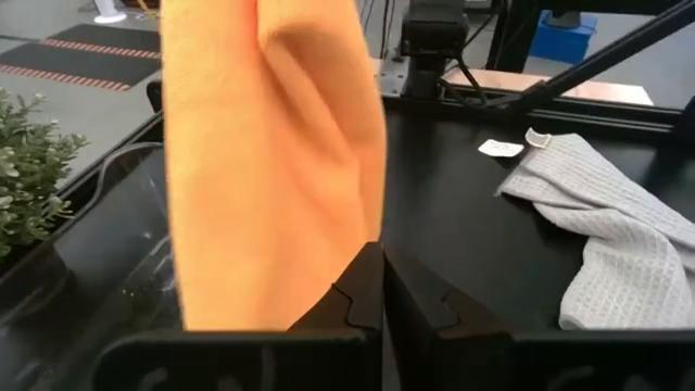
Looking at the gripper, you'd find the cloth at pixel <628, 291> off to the right in this shot.
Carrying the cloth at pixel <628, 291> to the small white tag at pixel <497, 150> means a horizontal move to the left in the frame.
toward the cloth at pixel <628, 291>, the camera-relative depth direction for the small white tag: closer
